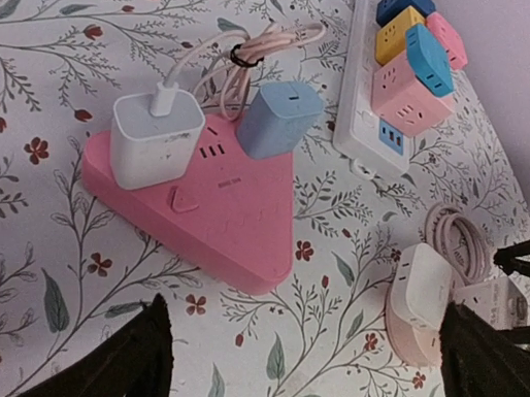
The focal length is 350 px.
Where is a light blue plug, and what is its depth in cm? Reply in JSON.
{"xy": [286, 107], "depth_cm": 19.9}
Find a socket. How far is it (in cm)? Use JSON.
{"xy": [357, 140], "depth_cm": 30.4}
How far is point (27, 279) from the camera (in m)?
0.139
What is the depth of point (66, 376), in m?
0.051
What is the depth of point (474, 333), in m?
0.073
